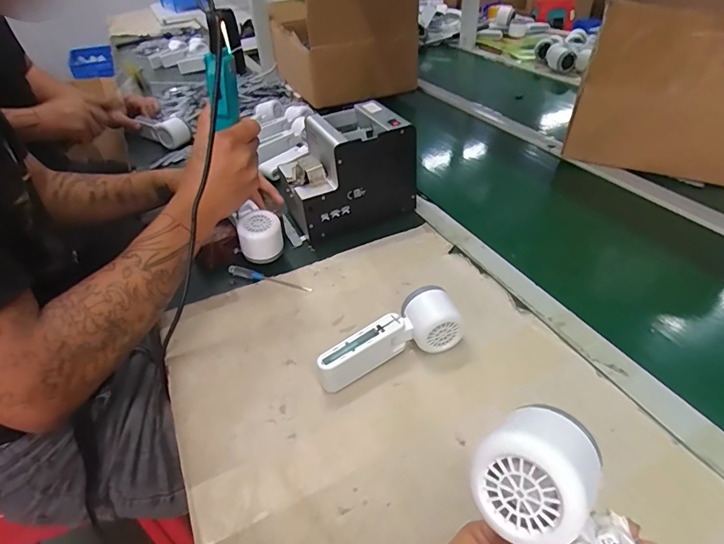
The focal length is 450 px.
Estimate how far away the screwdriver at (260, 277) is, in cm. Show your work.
Opposite edges: (228, 268), (312, 290)
Physical span across the view ≈ 11.8 cm
Apparent span = sqrt((312 - 228)^2 + (290 - 268)^2) = 87 px
Depth = focal length * physical span / apparent span = 450 * 11.8 / 87 = 61.0 cm
